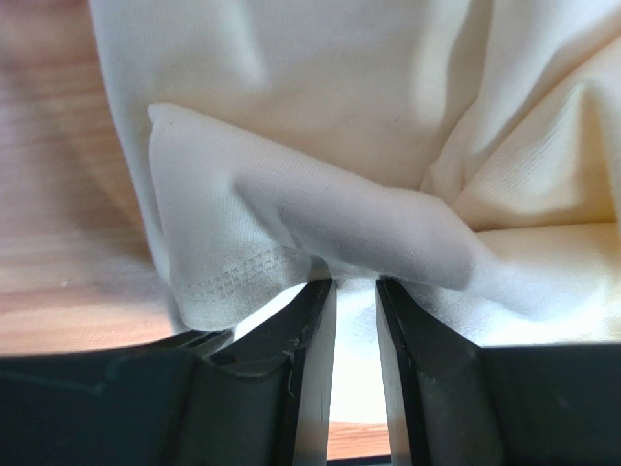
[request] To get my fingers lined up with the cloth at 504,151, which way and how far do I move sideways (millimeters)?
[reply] right by 36 mm
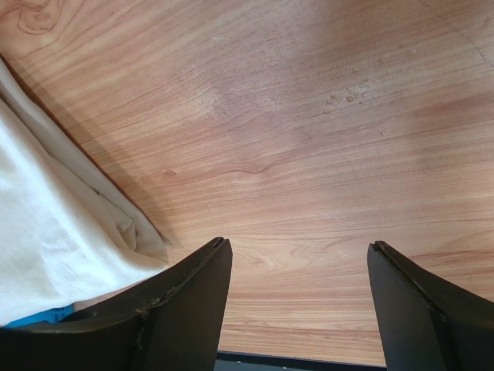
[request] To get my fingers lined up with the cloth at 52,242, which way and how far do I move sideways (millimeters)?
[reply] left by 172 mm
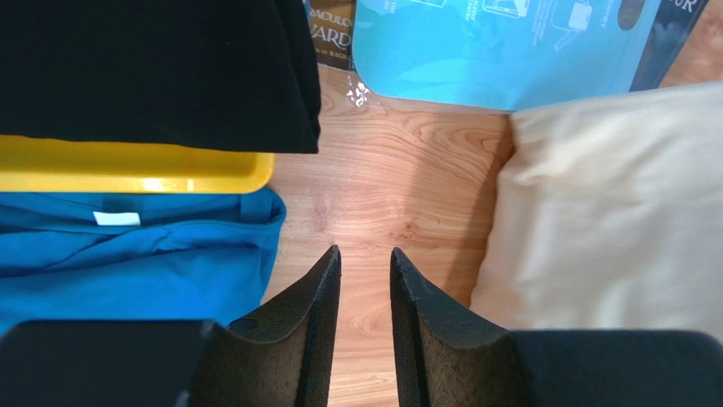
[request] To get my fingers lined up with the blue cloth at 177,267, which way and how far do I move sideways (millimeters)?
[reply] left by 141 mm
